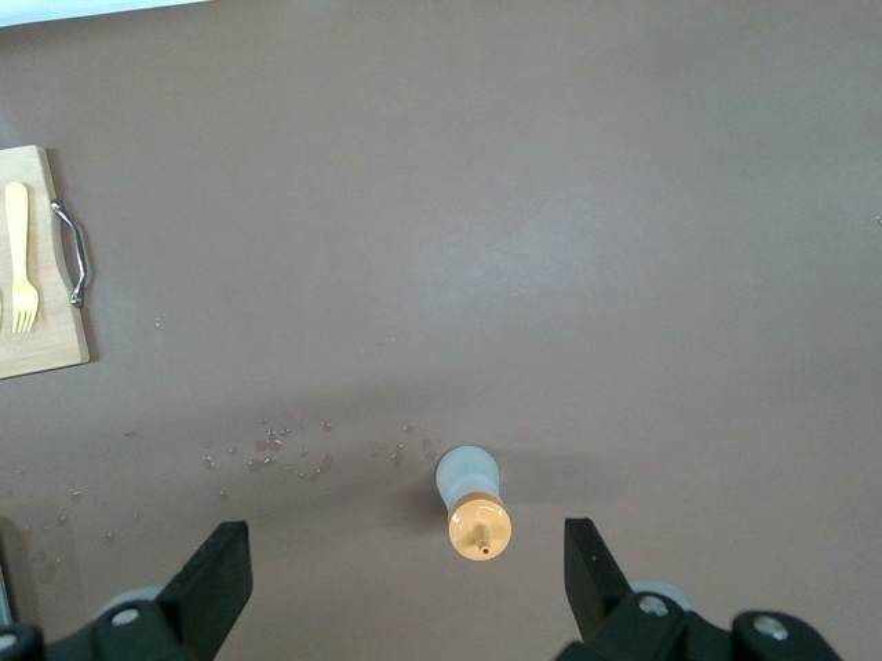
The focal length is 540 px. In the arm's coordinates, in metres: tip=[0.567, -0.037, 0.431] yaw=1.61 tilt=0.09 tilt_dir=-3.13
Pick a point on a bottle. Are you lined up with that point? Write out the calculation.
Bottle: pixel (474, 503)
Where the gripper would land: (430, 376)
Gap right in the image ~ 0.039 m
Gap up in the image ~ -0.093 m
Image right, in the arm's axes = (cos(yaw), sin(yaw)) = (cos(1.61), sin(1.61)) = (-0.039, 0.999)
Image up, in the arm's axes = (-sin(yaw), cos(yaw)) = (-0.999, -0.039)
Move = gap right * image right + gap up * image up = 0.039 * (-0.039, 0.999) + (-0.093) * (-0.999, -0.039) = (0.091, 0.043) m
Target = tip + move = (0.567, -0.037) + (0.091, 0.043) = (0.658, 0.006) m
Distance to move = sqrt(0.091**2 + 0.043**2) = 0.101 m
Lined up (within 0.02 m)? 0.101 >= 0.02, so no
